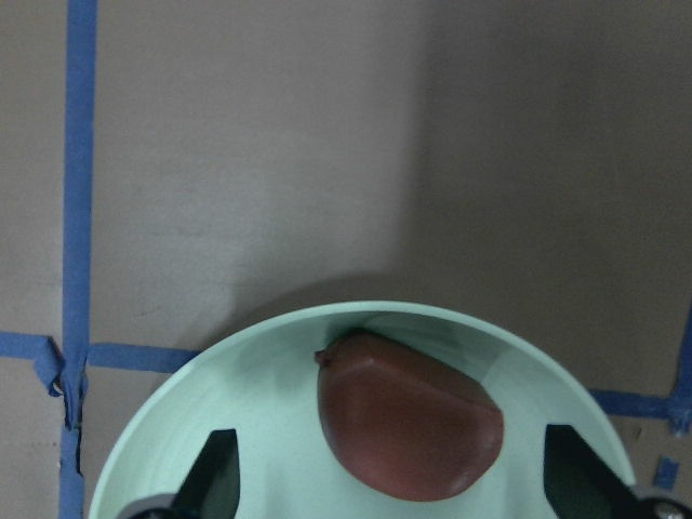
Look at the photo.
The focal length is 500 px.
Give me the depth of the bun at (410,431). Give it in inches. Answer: 6.0
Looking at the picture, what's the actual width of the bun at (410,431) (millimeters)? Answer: 61
